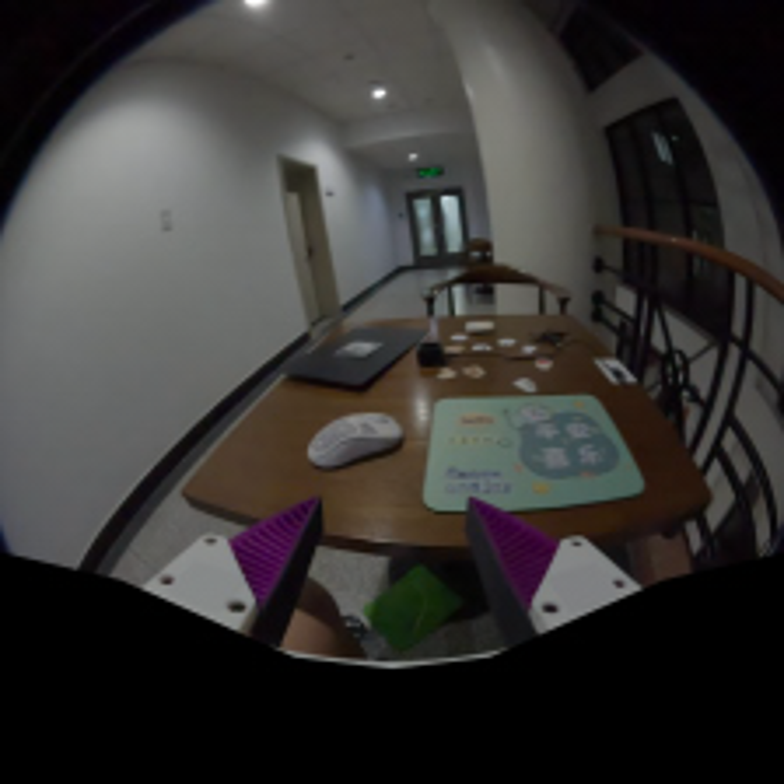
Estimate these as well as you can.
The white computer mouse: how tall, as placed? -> Its top is 3.3 centimetres up.
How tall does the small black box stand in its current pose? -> It's 3.1 centimetres tall.
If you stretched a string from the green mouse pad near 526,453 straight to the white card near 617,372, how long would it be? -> The distance is about 30.8 centimetres.
